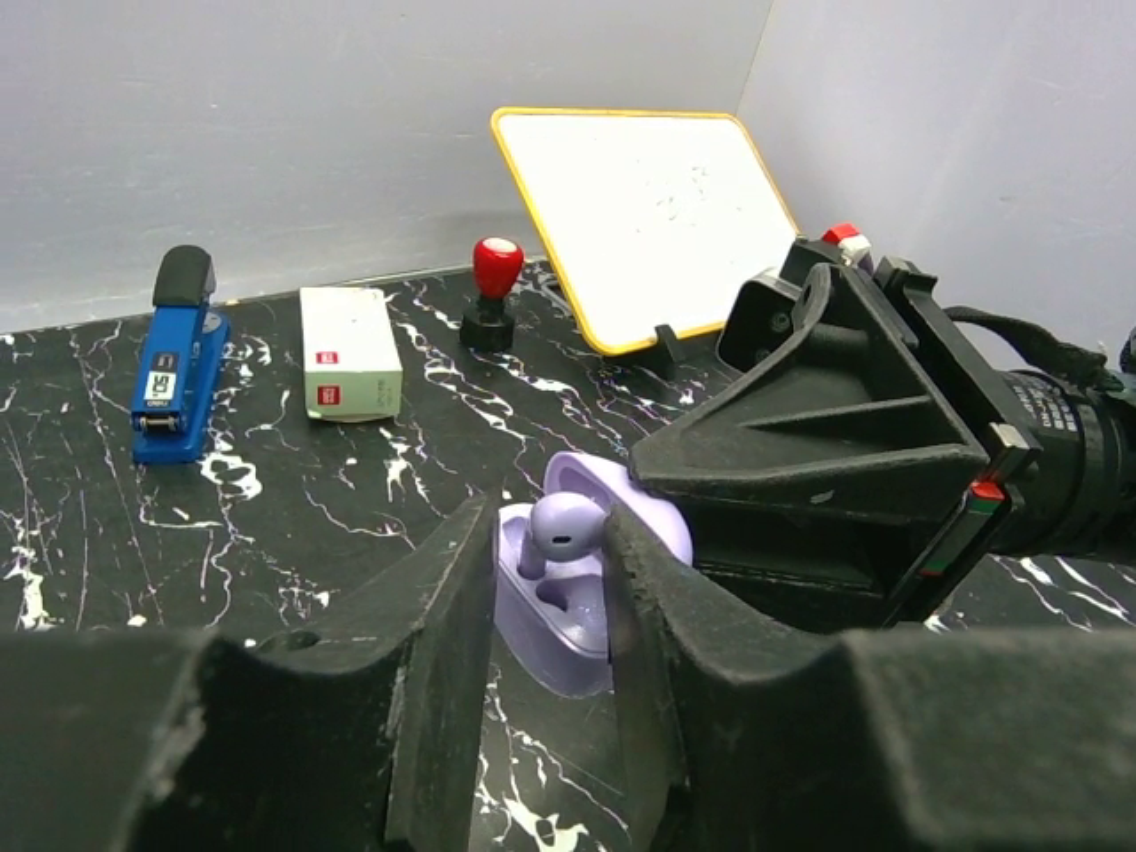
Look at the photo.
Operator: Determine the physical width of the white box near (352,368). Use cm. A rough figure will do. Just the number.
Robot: 5
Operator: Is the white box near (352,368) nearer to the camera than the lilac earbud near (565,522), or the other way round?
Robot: lilac earbud
